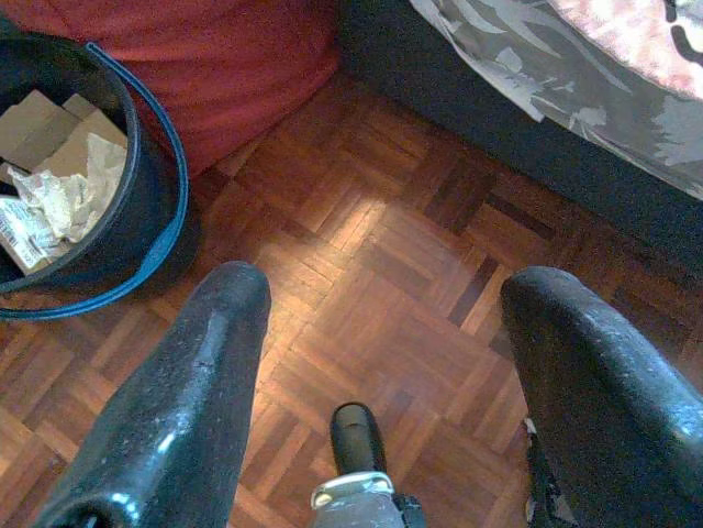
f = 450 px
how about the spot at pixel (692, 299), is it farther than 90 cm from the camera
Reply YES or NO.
NO
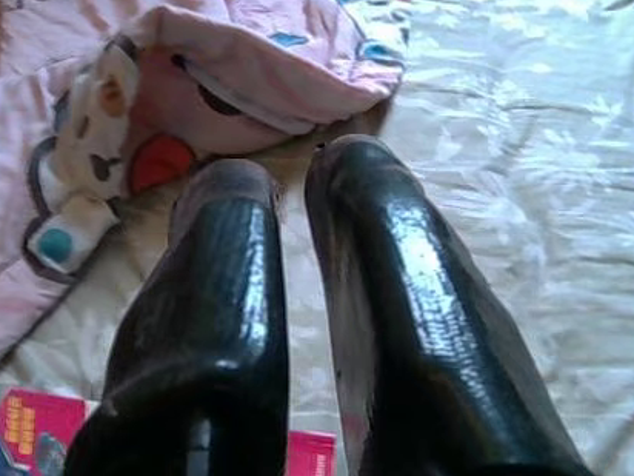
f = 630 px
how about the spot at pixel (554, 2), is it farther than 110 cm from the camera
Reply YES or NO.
NO
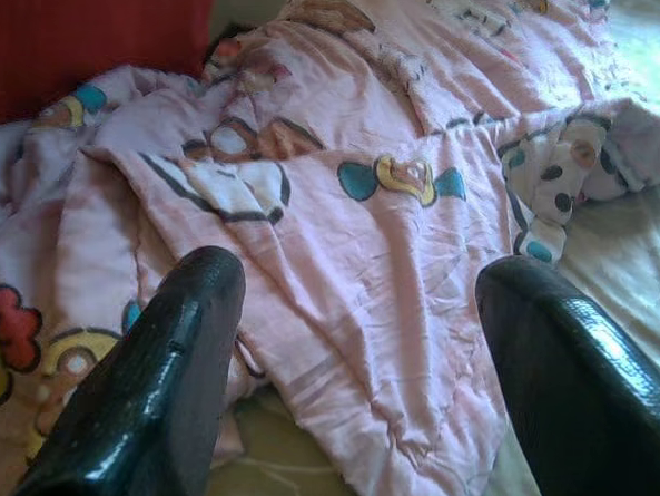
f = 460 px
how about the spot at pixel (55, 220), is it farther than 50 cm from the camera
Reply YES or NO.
NO
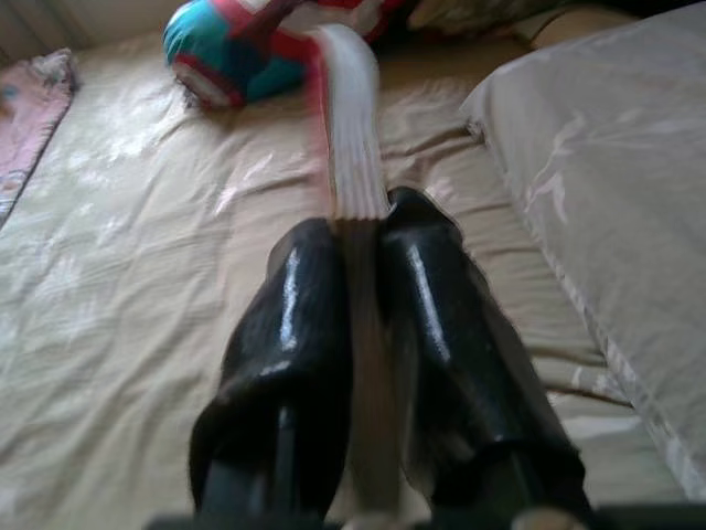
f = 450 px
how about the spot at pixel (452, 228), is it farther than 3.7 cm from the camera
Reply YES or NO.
YES
